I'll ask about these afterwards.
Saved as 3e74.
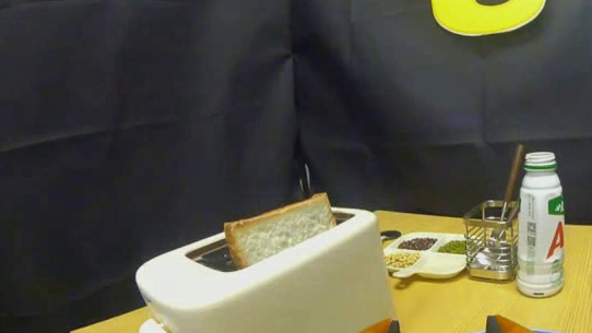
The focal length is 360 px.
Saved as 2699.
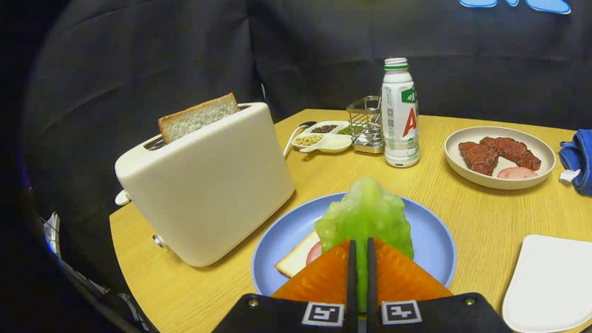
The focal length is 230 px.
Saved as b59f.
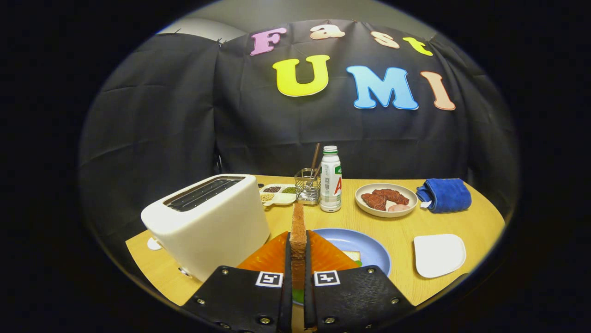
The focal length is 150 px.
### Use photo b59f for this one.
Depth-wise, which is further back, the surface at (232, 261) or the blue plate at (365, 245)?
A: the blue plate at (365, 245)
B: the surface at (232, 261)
A

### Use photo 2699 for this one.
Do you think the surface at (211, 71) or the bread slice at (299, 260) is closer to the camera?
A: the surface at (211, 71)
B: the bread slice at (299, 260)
B

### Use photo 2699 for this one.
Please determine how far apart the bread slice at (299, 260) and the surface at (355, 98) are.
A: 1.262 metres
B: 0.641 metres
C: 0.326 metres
B

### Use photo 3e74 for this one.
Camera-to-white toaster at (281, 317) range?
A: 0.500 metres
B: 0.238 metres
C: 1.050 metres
B

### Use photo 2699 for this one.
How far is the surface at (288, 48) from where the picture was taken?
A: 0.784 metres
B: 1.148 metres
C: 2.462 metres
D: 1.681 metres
A

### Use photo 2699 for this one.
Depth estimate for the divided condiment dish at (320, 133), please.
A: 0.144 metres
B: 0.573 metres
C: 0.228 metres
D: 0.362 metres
B

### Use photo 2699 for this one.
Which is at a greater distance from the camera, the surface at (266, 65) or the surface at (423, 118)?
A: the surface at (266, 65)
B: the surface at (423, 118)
A

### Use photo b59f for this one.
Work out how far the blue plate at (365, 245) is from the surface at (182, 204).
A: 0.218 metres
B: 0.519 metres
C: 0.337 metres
C

